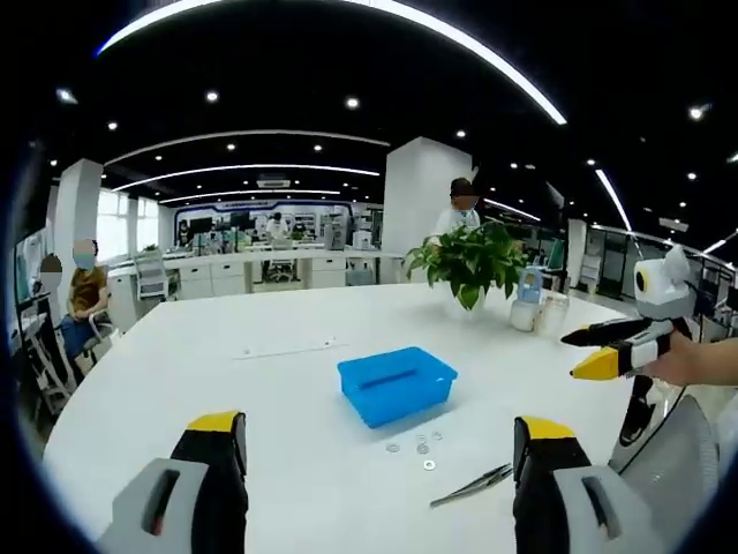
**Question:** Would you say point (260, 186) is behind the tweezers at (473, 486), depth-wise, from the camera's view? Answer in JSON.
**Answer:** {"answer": true}

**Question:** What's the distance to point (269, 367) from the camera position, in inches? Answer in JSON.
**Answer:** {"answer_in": 17.5}

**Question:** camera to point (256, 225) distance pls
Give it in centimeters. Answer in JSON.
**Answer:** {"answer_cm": 440.6}

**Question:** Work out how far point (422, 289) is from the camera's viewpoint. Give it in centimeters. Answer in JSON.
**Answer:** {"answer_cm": 118.1}

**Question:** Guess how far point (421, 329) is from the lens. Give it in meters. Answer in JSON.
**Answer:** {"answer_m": 0.695}

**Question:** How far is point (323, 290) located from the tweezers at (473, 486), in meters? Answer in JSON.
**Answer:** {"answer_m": 0.961}

